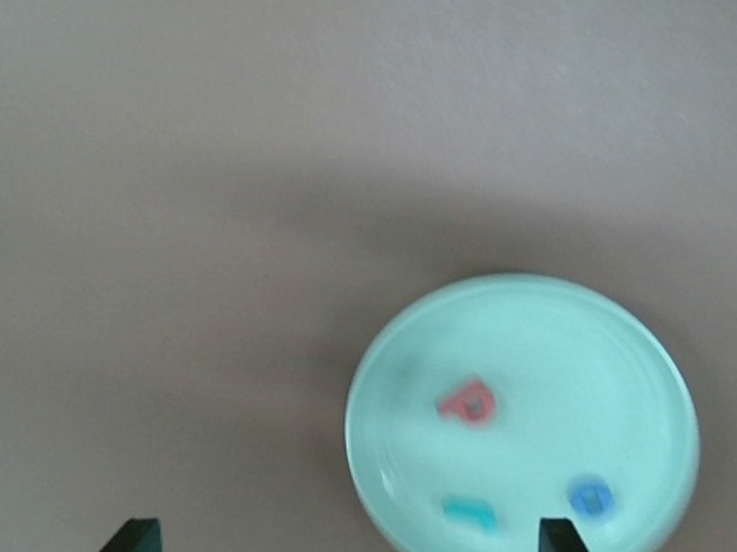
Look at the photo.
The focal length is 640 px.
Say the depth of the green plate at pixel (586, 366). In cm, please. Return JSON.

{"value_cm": 36.5}

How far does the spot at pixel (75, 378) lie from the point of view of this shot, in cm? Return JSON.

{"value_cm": 43.4}

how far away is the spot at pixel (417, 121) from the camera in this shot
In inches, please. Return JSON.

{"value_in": 14.1}

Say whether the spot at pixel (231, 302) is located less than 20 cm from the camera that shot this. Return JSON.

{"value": false}

